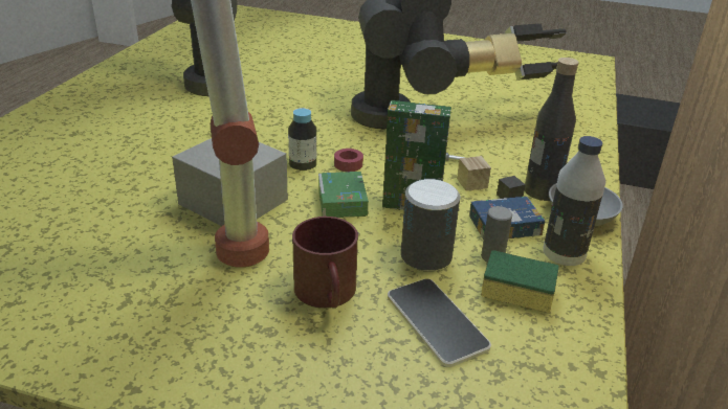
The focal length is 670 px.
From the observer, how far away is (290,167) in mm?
1155

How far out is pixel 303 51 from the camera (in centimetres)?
162.4

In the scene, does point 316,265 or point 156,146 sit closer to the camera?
point 316,265

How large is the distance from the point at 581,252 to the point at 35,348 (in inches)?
28.01

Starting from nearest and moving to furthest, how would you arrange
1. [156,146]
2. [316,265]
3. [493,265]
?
[316,265], [493,265], [156,146]

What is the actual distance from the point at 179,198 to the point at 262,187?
0.449 ft

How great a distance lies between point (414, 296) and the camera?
872mm

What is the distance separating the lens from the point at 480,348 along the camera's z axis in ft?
2.615

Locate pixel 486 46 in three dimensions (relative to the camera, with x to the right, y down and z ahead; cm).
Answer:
(22.6, -29.1, 121.9)

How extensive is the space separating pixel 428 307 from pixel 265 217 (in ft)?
1.019

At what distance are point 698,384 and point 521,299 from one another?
48.0cm

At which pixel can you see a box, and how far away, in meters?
[413, 148], 0.993 meters

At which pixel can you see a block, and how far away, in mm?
(473,173), 1094 mm

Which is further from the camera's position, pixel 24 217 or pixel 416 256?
pixel 24 217

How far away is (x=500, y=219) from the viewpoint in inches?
35.63

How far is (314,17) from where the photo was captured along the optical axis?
185.1 centimetres

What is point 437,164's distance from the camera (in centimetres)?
100.1

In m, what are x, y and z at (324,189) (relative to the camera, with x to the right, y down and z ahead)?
(-0.062, -0.023, 1.044)

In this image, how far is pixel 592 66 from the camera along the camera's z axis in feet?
5.295
